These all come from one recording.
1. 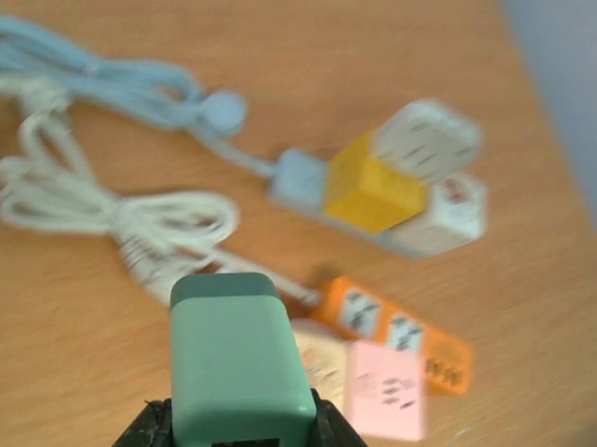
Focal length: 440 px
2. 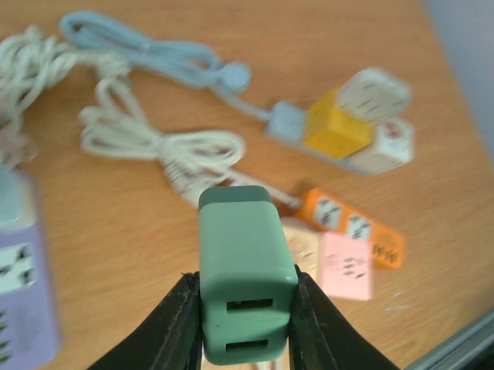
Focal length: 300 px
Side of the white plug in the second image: right.
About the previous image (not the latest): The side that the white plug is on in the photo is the right.
